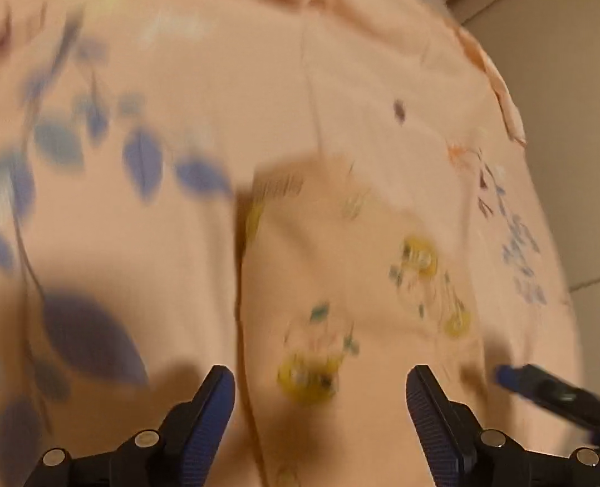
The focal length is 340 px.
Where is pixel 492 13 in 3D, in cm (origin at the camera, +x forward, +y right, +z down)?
(109.9, 81.6, -106.8)

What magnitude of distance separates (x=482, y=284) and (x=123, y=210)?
1.114ft

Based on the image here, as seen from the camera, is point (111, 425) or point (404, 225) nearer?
point (111, 425)

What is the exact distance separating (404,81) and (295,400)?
427mm

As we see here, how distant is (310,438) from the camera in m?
0.137

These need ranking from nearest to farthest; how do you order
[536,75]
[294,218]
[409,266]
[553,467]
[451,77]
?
[553,467] → [294,218] → [409,266] → [451,77] → [536,75]

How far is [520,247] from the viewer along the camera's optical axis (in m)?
0.469

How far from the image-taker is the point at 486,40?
3.742 ft

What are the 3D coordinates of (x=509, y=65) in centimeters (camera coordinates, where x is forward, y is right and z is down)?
(106.2, 81.5, -75.5)

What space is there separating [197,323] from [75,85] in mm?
159

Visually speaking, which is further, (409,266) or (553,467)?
(409,266)

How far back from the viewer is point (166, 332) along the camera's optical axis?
0.139 meters

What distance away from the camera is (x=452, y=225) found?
0.333m

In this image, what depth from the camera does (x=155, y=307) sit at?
0.141m

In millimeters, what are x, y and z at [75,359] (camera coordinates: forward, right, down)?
(112, -92, 43)

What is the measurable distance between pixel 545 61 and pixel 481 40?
32.5 centimetres

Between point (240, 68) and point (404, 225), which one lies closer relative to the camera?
point (404, 225)

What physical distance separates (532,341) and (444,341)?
0.292 m

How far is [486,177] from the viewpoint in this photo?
1.582ft

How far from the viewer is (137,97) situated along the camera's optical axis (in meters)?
0.179

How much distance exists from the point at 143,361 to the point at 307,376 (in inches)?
2.87

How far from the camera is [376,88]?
354 millimetres

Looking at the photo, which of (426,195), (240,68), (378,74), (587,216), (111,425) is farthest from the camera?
(587,216)
